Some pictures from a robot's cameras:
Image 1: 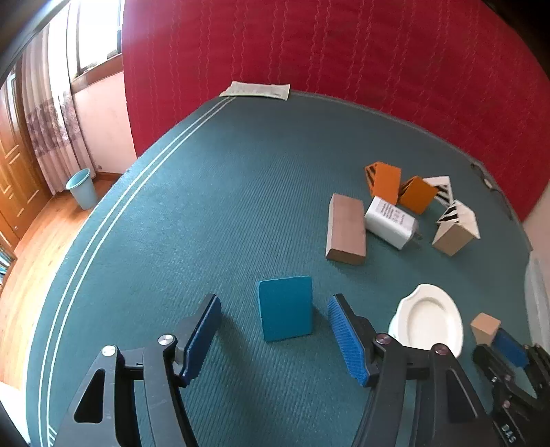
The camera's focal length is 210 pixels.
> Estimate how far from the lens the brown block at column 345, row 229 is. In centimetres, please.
15.0 cm.
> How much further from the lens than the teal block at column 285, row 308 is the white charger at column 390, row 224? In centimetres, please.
3.9 cm.
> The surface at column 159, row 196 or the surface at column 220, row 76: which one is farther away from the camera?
The surface at column 220, row 76.
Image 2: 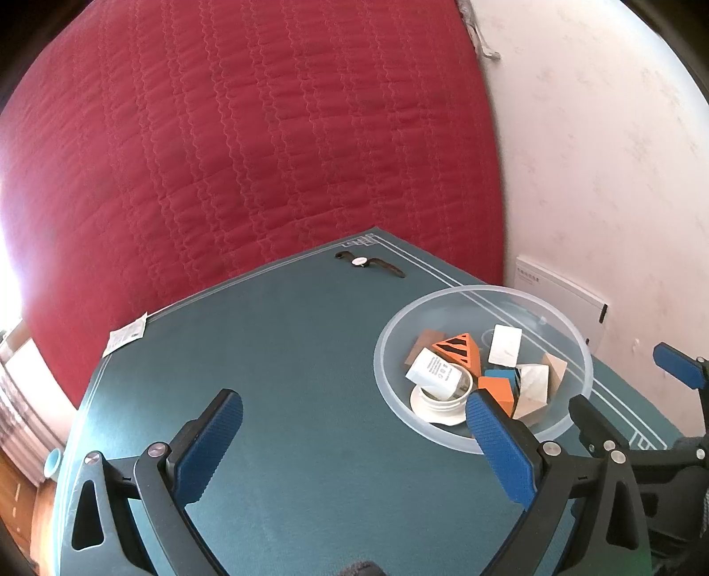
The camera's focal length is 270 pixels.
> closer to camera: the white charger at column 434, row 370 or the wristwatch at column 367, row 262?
The white charger.
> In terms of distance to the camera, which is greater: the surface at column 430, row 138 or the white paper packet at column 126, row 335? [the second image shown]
The surface at column 430, row 138.
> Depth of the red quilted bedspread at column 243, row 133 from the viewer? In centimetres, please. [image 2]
47.3 cm.
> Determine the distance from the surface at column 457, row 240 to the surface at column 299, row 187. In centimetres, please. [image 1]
16.4 cm.
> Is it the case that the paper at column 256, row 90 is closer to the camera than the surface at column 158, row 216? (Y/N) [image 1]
N.
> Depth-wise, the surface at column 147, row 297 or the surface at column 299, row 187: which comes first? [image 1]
The surface at column 147, row 297.
